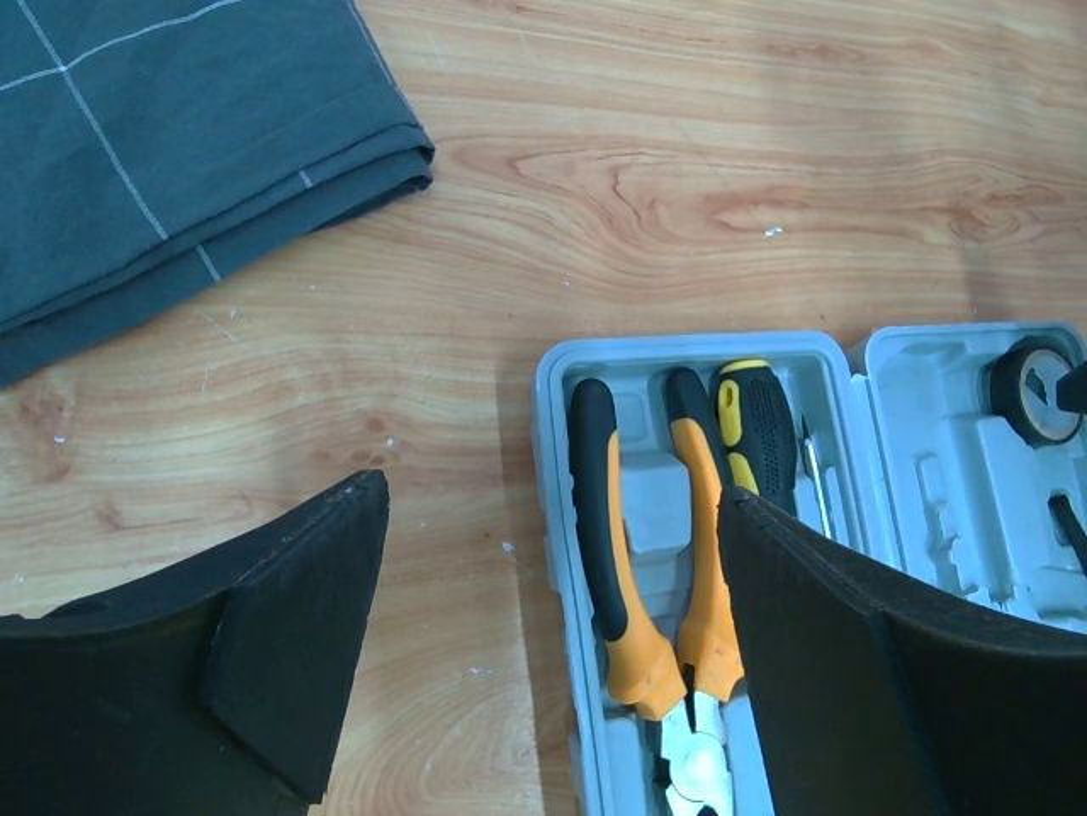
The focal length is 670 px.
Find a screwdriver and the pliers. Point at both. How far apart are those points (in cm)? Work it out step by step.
Screwdriver: pixel (753, 407), depth ≈ 22.4 cm
Pliers: pixel (676, 689), depth ≈ 20.0 cm
Difference in the image plane ≈ 9.1 cm
Depth difference = 22.4 − 20.0 = 2.4 cm
Total distance = √(difference in the image plane² + depth difference²) = √(9.1² + 2.4²) = 9.4 cm
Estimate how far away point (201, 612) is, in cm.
7.3
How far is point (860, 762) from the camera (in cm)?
7.9
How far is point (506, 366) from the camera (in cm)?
22.9
